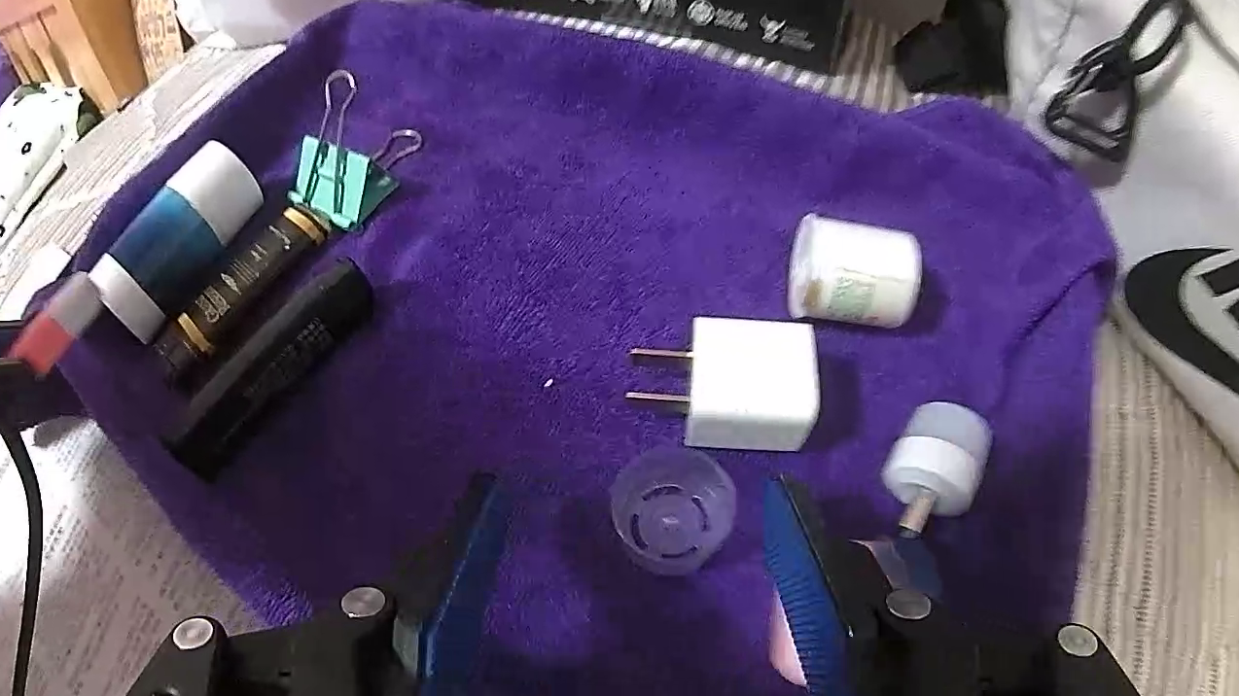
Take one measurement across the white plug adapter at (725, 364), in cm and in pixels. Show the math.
True size ≈ 3.1 cm
Edge pixels: (722, 448), (727, 318)
Size in pixels = √((727 - 722)² + (448 - 318)²) = 130 px
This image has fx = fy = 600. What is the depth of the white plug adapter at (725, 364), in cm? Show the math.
Depth = focal length · true size / size in pixels = 600 · 3.1 / 130 = 14.3 cm
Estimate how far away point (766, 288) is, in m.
0.178
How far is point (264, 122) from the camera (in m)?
0.214
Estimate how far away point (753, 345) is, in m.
0.136
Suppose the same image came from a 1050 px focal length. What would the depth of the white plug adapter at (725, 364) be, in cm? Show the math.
Depth = focal length · true size / size in pixels = 1050 · 3.1 / 130 = 25.0 cm
